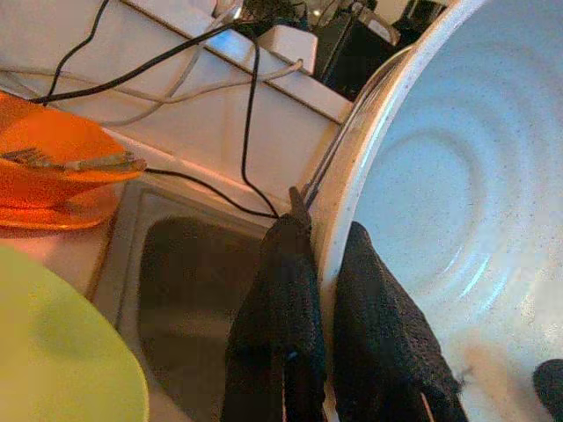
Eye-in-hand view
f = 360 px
Depth of the point at (510, 125) from the viewer in centimeters? 14cm
Depth of the point at (366, 260) from the viewer in centimeters? 7cm
distance camera the point at (360, 312)
In centimeters, please. 6cm
Calculate the distance from the point at (360, 312) to the point at (366, 260). In centimeters, please. 1cm
What's the camera depth reading for the point at (188, 139) in centimeters? 53cm
The point at (524, 153): less than 30cm from camera? (Y/N) Y
Say whether the point at (449, 100) is located less than 7.5cm from the camera that shot this. (Y/N) N
